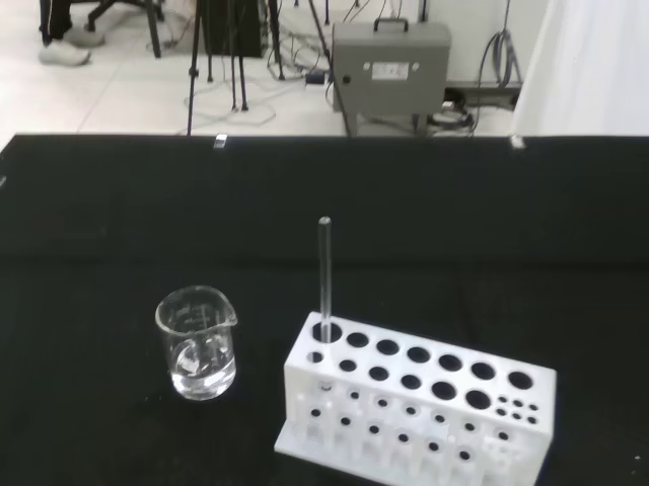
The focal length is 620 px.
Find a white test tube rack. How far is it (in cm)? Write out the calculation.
Position in the image: (426, 399)
Endpoints: (284, 381), (549, 446)
Size in pixels = √((549 - 284)² + (446 - 381)²) = 273 px
Real size ≈ 22.7 cm
Depth = focal length × real size / size in pixels = 620 × 22.7 / 273 = 51.6 cm
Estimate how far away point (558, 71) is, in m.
1.654
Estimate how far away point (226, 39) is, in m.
3.210
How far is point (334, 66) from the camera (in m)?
2.398
